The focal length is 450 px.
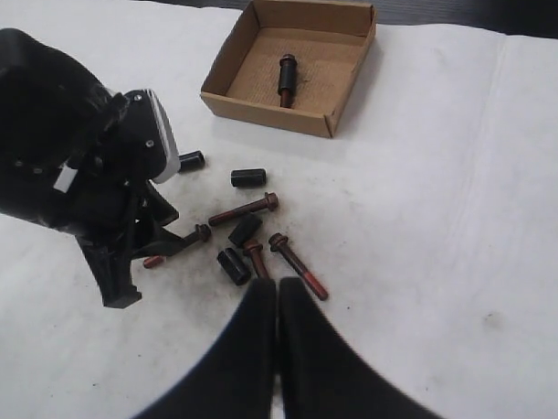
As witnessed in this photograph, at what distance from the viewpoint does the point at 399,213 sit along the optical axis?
414 millimetres

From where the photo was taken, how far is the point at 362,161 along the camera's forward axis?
447 millimetres

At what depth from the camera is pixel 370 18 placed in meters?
0.489

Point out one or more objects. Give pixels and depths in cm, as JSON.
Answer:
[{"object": "cardboard box", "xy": [268, 114], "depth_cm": 46.9}]

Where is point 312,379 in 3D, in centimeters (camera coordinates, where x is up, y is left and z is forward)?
(-2.7, -0.5, 7.4)

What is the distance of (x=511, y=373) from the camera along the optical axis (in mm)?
339

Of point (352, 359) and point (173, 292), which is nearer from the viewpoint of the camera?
point (352, 359)

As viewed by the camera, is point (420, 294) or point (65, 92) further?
point (420, 294)

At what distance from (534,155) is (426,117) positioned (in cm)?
10.2

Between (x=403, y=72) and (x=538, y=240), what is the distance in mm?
217

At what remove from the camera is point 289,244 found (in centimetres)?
42.9

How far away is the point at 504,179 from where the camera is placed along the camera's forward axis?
40.2 cm

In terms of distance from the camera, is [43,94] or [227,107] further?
[227,107]

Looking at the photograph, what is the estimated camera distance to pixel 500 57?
17.90 inches

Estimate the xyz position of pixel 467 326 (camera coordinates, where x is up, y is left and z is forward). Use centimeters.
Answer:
(-9.1, -14.8, 36.1)

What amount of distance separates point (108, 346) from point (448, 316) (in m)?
0.307

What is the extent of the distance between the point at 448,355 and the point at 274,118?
274 mm

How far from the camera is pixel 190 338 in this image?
41.5cm
